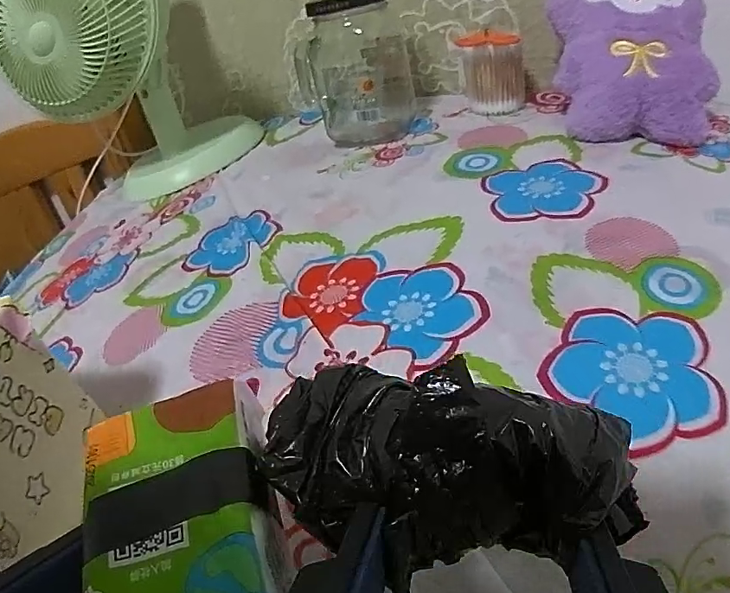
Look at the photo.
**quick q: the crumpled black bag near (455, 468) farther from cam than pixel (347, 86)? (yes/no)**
No.

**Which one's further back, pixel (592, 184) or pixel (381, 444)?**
Pixel (592, 184).

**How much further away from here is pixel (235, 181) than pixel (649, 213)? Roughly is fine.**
20 centimetres.

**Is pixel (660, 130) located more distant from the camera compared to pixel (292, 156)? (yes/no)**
No.

